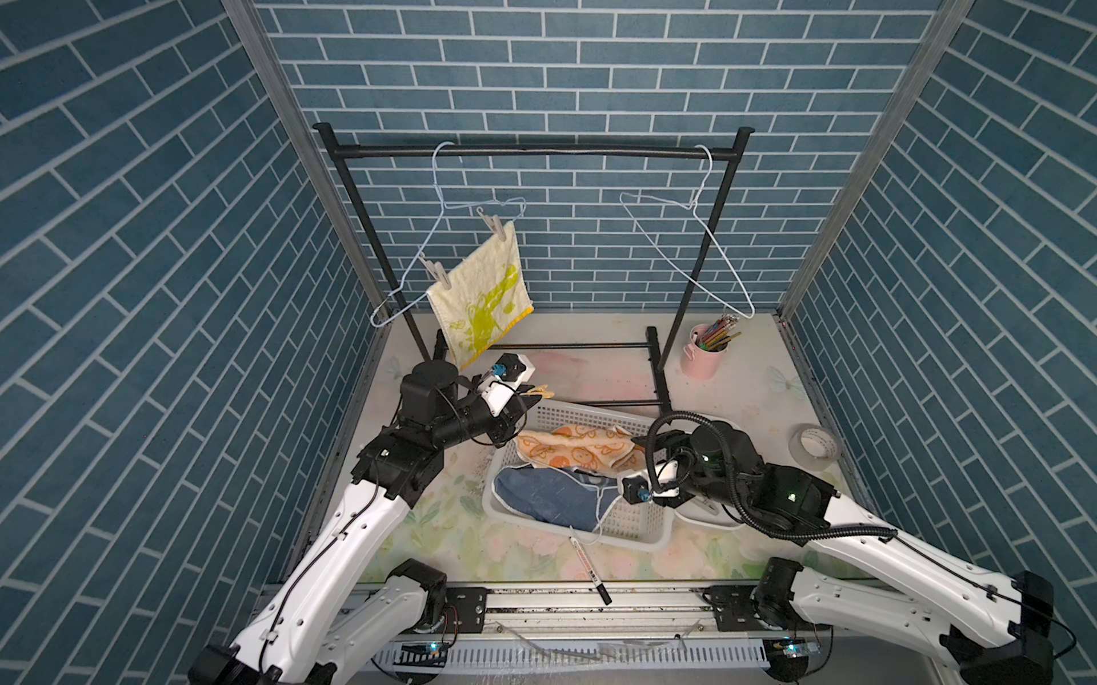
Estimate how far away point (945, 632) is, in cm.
48.3
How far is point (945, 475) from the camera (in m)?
0.748
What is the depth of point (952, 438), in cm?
72.9
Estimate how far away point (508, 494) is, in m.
0.814
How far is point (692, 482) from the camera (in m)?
0.606
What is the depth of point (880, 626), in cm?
53.7
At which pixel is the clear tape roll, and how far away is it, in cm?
(817, 448), 96.5 cm
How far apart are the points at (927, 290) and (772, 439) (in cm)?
42.2
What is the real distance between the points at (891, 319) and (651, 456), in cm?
68.8
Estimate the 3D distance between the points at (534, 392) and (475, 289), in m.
0.261
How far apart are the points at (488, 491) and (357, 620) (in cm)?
29.2
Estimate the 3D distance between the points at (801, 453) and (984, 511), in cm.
29.3
